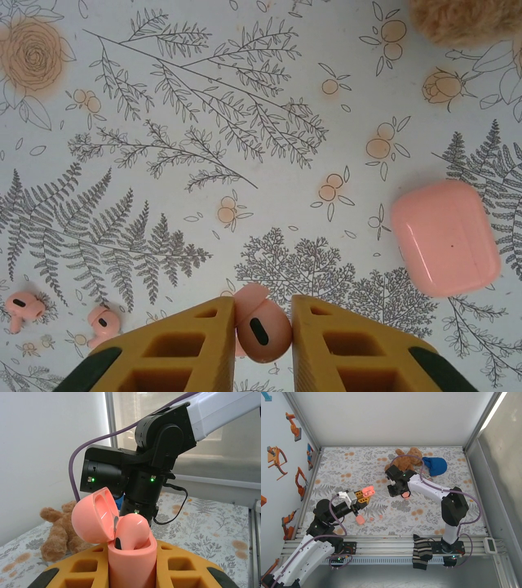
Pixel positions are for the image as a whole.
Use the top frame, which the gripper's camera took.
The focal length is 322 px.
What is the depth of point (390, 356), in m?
0.061
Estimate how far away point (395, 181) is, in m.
0.179
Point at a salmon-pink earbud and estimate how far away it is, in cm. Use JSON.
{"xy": [263, 327], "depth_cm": 8.5}
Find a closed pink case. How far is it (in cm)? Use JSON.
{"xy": [445, 236], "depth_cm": 16.0}
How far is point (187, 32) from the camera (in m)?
0.182
